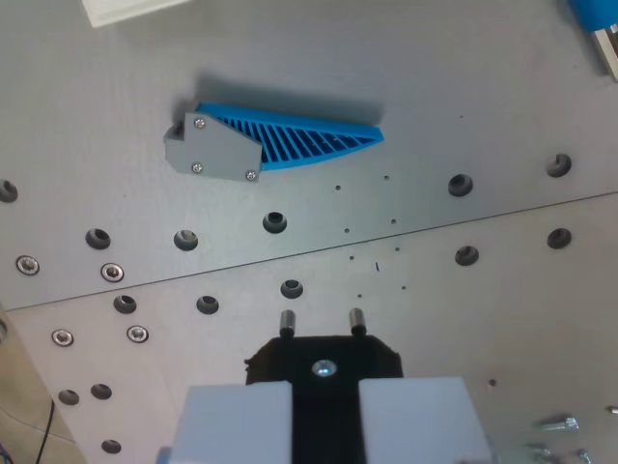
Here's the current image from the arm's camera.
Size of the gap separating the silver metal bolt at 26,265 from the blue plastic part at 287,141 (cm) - 18 centimetres
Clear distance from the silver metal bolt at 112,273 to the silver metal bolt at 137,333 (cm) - 4 centimetres
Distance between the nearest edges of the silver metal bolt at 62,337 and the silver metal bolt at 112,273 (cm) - 6 centimetres
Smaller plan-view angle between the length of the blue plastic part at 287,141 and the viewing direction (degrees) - 80°
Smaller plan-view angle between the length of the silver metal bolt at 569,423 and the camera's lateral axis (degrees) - 1°
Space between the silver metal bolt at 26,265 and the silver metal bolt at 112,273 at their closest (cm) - 5 centimetres
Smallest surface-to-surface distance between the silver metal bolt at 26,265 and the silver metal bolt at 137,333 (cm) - 8 centimetres
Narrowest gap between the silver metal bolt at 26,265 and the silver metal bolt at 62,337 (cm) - 5 centimetres
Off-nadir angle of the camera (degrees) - 27°
